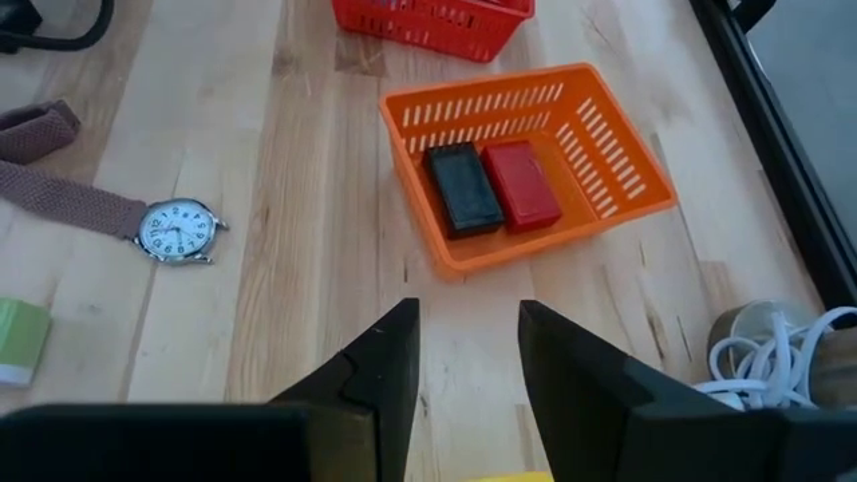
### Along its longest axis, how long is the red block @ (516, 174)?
6.2cm

